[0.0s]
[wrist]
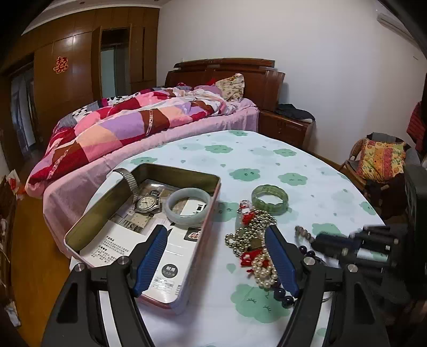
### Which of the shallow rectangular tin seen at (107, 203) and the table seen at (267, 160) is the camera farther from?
The table

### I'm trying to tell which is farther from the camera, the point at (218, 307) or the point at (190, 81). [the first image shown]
The point at (190, 81)

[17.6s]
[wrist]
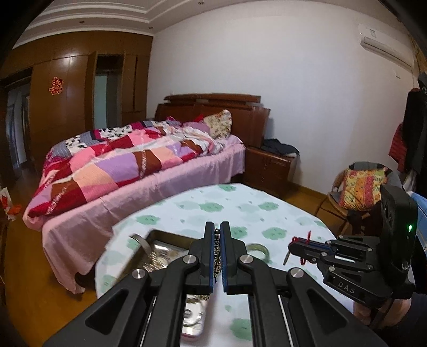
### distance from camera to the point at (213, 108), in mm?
2039 mm

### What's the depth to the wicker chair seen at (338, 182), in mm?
1075 mm

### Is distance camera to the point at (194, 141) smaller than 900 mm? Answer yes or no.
No

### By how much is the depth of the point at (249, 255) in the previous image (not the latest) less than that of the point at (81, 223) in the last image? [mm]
405 mm

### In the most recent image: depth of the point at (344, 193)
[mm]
952 mm

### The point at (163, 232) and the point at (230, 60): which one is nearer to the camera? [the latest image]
The point at (163, 232)

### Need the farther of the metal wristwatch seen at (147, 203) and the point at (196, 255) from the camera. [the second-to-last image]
The metal wristwatch seen at (147, 203)

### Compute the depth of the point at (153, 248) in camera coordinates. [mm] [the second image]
330 mm

